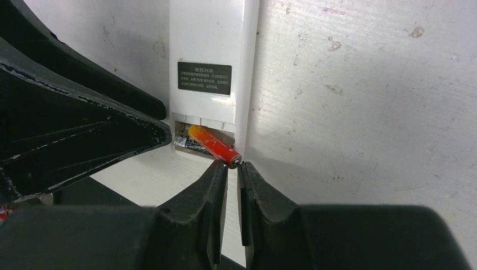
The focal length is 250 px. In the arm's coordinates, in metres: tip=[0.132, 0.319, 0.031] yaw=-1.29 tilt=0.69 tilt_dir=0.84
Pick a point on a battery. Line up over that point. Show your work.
Battery: at (221, 150)
Going straight down, the gripper lands at: (231, 164)
Gap right in the image ≈ -0.007 m
Gap up in the image ≈ 0.008 m
Image right, in the arm's axes = (cos(yaw), sin(yaw)) = (cos(-1.29), sin(-1.29)) = (0.277, -0.961)
Image up, in the arm's axes = (-sin(yaw), cos(yaw)) = (0.961, 0.277)
Move = gap right × image right + gap up × image up = -0.007 × (0.277, -0.961) + 0.008 × (0.961, 0.277) = (0.006, 0.009) m
Target = tip + move = (0.132, 0.319) + (0.006, 0.009) = (0.138, 0.328) m
Distance to move = √(0.006² + 0.009²) = 0.011 m
Lined up already (within 0.02 m)? 0.011 < 0.02, so yes
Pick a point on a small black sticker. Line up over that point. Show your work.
Small black sticker: at (206, 78)
Going straight down, the gripper lands at: (231, 164)
Gap right in the image ≈ -0.020 m
Gap up in the image ≈ 0.050 m
Image right, in the arm's axes = (cos(yaw), sin(yaw)) = (cos(-1.29), sin(-1.29)) = (0.277, -0.961)
Image up, in the arm's axes = (-sin(yaw), cos(yaw)) = (0.961, 0.277)
Move = gap right × image right + gap up × image up = -0.020 × (0.277, -0.961) + 0.050 × (0.961, 0.277) = (0.043, 0.033) m
Target = tip + move = (0.132, 0.319) + (0.043, 0.033) = (0.175, 0.352) m
Distance to move = √(0.043² + 0.033²) = 0.054 m
Lined up already (within 0.02 m)? 0.054 ≥ 0.02, so no
